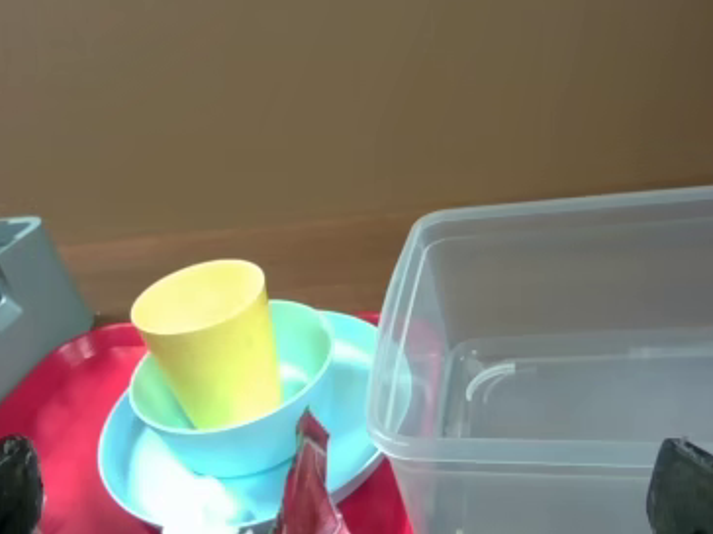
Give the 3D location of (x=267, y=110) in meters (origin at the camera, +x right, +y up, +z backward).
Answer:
(-0.086, 0.151, -0.603)

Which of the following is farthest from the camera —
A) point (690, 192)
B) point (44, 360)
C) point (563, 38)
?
point (563, 38)

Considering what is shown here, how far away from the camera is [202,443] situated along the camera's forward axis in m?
0.32

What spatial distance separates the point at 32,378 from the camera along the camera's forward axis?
44.9cm

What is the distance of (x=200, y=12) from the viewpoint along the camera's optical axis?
0.56 meters

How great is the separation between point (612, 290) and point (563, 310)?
3.0 centimetres

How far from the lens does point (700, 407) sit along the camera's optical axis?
1.104ft

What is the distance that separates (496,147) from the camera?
59.0cm

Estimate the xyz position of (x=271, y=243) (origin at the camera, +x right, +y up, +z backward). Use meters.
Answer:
(-0.084, 0.024, -0.623)

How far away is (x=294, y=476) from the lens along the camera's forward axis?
27.9 cm

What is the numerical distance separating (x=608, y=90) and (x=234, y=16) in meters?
0.34

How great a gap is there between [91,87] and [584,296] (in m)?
0.50

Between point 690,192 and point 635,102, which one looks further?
point 635,102

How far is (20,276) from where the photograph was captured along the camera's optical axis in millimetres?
458

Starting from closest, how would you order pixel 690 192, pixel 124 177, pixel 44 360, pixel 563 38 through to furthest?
1. pixel 690 192
2. pixel 44 360
3. pixel 563 38
4. pixel 124 177

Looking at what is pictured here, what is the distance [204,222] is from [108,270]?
11.0 cm

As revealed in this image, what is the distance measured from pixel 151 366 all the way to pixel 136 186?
0.35m

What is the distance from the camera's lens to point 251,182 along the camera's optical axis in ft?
2.12

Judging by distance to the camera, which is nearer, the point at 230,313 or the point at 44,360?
the point at 230,313

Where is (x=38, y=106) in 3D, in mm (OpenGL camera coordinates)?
(-327, 165, -635)

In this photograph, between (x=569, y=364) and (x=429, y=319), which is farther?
(x=569, y=364)

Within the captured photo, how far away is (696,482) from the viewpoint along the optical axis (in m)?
0.09

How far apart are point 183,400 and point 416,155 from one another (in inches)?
13.65
